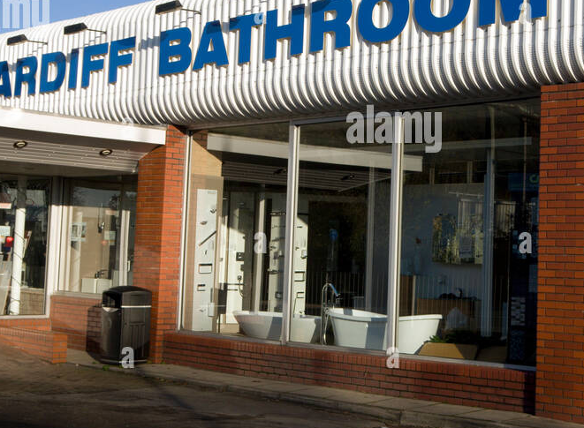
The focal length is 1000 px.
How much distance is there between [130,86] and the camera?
15540 millimetres

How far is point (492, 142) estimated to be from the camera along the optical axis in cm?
1150

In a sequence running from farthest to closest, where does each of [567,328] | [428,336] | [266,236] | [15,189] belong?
[15,189], [266,236], [428,336], [567,328]

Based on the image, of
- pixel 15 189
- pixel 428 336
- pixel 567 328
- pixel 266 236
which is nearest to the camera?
pixel 567 328

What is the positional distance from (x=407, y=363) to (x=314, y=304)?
6.40 ft

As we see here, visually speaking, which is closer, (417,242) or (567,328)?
(567,328)

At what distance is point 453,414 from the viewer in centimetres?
1061

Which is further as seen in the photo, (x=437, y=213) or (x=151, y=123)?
(x=151, y=123)

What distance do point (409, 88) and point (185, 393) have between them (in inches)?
188

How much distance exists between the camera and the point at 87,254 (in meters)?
17.9

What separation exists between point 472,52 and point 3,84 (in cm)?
1003

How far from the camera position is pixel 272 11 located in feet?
43.8

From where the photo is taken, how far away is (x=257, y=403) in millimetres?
12096

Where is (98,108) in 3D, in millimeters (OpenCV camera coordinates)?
(-3039, -1668, 16163)

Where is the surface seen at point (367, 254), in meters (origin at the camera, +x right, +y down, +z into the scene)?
(0.96, 0.52, 12.78)

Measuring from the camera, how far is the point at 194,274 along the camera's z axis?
49.7 ft

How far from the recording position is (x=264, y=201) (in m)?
14.2

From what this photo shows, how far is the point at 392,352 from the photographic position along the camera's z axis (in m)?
12.1

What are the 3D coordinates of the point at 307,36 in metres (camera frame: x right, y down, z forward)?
(0.19, -2.29, 12.91)

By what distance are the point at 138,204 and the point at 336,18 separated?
4.81 meters

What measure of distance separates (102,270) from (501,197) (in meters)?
8.36

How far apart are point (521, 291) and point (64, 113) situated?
9.05m

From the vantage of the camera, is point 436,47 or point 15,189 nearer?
point 436,47
